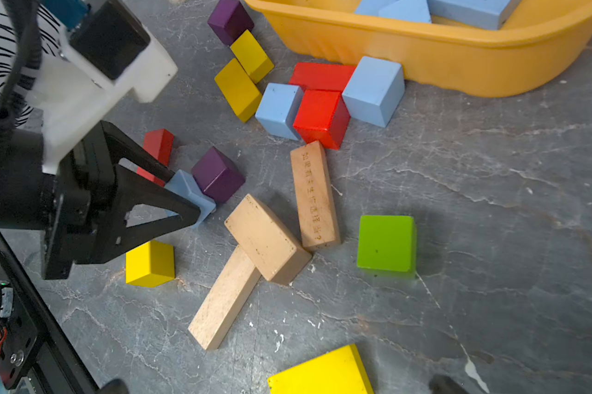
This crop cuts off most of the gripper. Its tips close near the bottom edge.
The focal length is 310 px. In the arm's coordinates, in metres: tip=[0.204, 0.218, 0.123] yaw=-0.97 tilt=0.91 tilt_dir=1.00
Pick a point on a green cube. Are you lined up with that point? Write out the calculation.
Green cube: pixel (387, 234)
Where the gripper would land if it went straight down: (358, 367)
Gap right in the picture ≈ 0.027 m
Gap up in the picture ≈ 0.068 m
Picture right, in the arm's axes = (cos(yaw), sin(yaw)) = (cos(-0.97), sin(-0.97)) = (0.565, -0.825)
Picture up, in the arm's axes = (-sin(yaw), cos(yaw)) = (0.825, 0.565)
Move = gap right × picture right + gap up × picture up = 0.027 × (0.565, -0.825) + 0.068 × (0.825, 0.565) = (0.071, 0.016) m
Target = tip + move = (0.204, 0.218) + (0.071, 0.016) = (0.275, 0.234) m
Distance to move = √(0.071² + 0.016²) = 0.073 m
Lined up (within 0.02 m)? 0.073 ≥ 0.02, so no
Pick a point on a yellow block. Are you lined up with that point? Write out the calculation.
Yellow block: pixel (323, 387)
Where the gripper would land if it went straight down: (358, 367)
Gap right in the picture ≈ -0.022 m
Gap up in the picture ≈ -0.011 m
Picture right, in the arm's axes = (cos(yaw), sin(yaw)) = (cos(-0.97), sin(-0.97)) = (0.565, -0.825)
Picture up, in the arm's axes = (-sin(yaw), cos(yaw)) = (0.825, 0.565)
Move = gap right × picture right + gap up × picture up = -0.022 × (0.565, -0.825) + (-0.011) × (0.825, 0.565) = (-0.022, 0.012) m
Target = tip + move = (0.204, 0.218) + (-0.022, 0.012) = (0.182, 0.230) m
Distance to move = √((-0.022)² + 0.012²) = 0.025 m
Lined up (within 0.02 m)? 0.025 ≥ 0.02, so no
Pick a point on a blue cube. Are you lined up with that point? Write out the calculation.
Blue cube: pixel (375, 88)
Where the gripper would land if it went straight down: (358, 367)
Gap right in the picture ≈ 0.030 m
Gap up in the picture ≈ 0.161 m
Picture right, in the arm's axes = (cos(yaw), sin(yaw)) = (cos(-0.97), sin(-0.97)) = (0.565, -0.825)
Picture up, in the arm's axes = (-sin(yaw), cos(yaw)) = (0.825, 0.565)
Move = gap right × picture right + gap up × picture up = 0.030 × (0.565, -0.825) + 0.161 × (0.825, 0.565) = (0.150, 0.066) m
Target = tip + move = (0.204, 0.218) + (0.150, 0.066) = (0.354, 0.284) m
Distance to move = √(0.150² + 0.066²) = 0.164 m
Lined up (within 0.02 m)? 0.164 ≥ 0.02, so no
